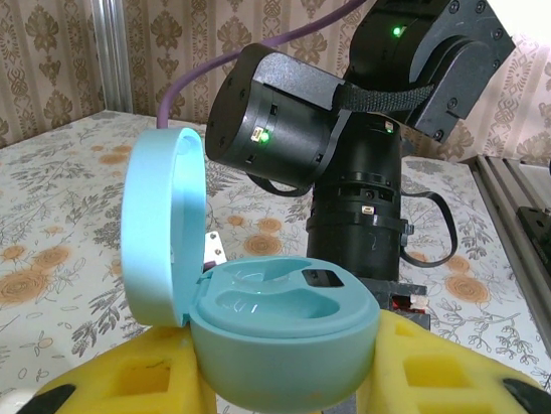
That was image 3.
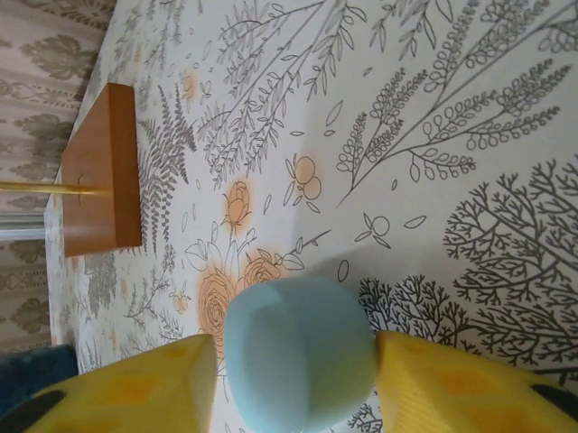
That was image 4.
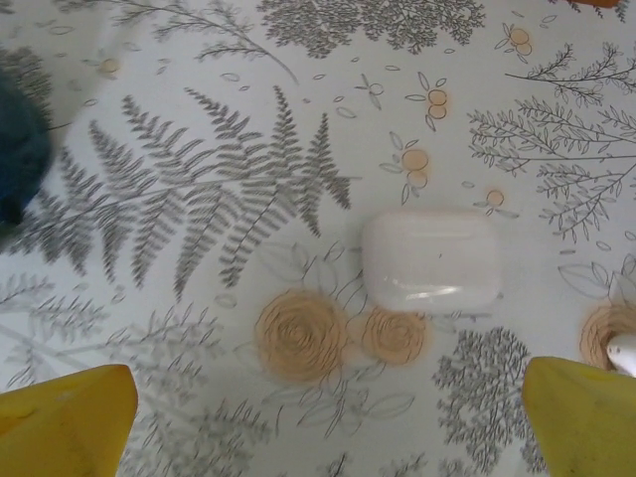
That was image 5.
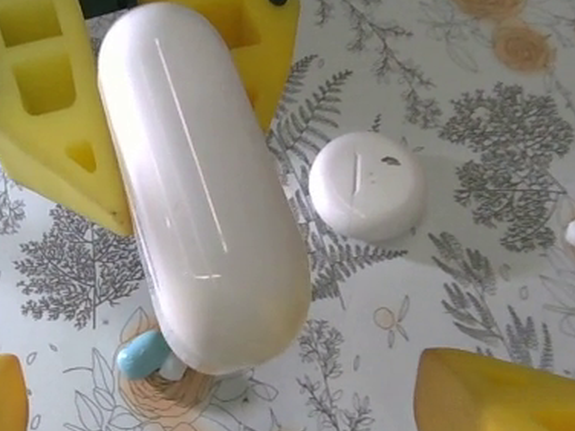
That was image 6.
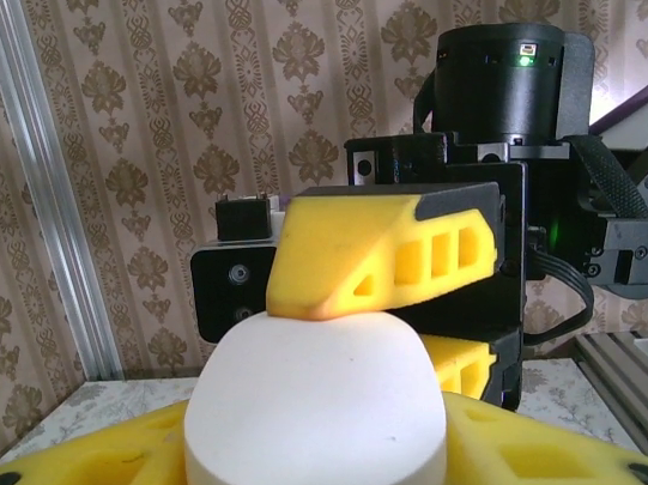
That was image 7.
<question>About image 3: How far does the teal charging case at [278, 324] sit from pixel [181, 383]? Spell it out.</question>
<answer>Two centimetres</answer>
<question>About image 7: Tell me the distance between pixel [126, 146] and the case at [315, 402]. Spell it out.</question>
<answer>Sixty-eight centimetres</answer>
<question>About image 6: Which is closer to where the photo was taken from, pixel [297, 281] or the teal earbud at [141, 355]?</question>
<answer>Pixel [297, 281]</answer>
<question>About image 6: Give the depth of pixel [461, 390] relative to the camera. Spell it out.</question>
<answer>Eight centimetres</answer>
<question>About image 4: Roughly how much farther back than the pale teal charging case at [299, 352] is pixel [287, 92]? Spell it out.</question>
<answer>Four centimetres</answer>
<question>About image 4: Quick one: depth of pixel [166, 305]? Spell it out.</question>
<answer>Twenty-two centimetres</answer>
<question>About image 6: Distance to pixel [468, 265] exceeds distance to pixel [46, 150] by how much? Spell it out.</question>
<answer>Sixteen centimetres</answer>
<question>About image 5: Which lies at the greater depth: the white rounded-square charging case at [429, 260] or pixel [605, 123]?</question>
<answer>Pixel [605, 123]</answer>
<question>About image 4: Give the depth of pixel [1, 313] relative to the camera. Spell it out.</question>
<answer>Sixty-six centimetres</answer>
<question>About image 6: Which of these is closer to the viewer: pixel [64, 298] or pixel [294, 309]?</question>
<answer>Pixel [294, 309]</answer>
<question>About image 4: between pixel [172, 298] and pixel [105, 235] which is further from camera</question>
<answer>Pixel [105, 235]</answer>
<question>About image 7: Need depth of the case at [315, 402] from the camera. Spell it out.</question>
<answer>Seven centimetres</answer>
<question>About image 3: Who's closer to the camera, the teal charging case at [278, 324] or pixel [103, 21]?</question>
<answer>The teal charging case at [278, 324]</answer>
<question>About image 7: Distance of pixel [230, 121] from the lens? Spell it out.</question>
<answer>Sixty-four centimetres</answer>
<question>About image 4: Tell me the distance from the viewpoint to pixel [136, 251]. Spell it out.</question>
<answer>Twenty-six centimetres</answer>
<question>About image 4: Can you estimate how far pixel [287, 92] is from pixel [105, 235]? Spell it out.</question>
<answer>Twenty centimetres</answer>
